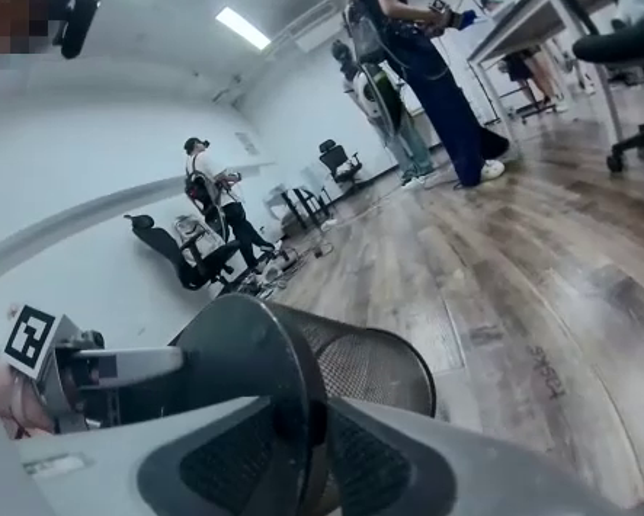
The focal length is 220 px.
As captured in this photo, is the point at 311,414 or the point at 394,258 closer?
the point at 311,414

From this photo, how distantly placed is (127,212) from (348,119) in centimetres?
431.5

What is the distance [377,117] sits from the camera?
1.92 m

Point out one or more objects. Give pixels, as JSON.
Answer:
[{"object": "person", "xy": [413, 47]}, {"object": "wood floor", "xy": [586, 295]}, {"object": "wastebasket", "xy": [378, 361]}]

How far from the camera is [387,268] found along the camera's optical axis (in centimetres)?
86.0

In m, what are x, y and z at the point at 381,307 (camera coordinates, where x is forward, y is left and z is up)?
(0.645, -0.182, -0.146)

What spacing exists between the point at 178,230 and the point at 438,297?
6.478 ft

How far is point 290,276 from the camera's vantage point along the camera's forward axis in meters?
1.53

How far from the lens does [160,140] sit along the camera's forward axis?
226.3cm

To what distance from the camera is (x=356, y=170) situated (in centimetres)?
429.8

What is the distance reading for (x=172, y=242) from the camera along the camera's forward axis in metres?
1.78

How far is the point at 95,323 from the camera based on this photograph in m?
1.10

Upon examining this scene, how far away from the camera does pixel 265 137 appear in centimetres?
473.3

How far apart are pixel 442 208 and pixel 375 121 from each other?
4.649ft

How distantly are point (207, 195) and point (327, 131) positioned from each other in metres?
3.41

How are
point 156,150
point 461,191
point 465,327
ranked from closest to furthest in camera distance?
1. point 465,327
2. point 461,191
3. point 156,150

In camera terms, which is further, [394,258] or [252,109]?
[252,109]

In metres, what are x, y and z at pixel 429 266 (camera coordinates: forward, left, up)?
(0.698, -0.356, -0.023)
